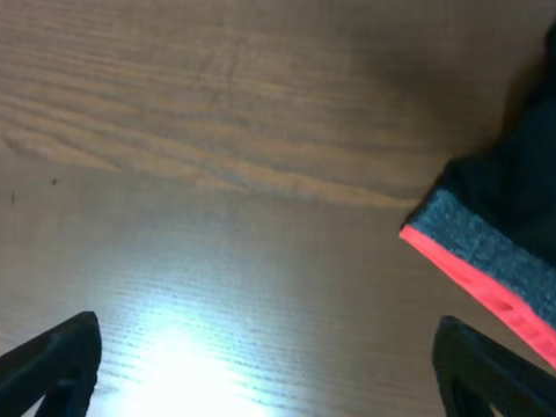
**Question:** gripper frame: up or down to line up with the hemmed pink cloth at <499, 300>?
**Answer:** down

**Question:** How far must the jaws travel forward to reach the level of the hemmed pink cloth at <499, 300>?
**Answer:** approximately 156 millimeters

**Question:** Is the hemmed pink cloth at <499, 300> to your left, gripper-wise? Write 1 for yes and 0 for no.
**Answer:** 0

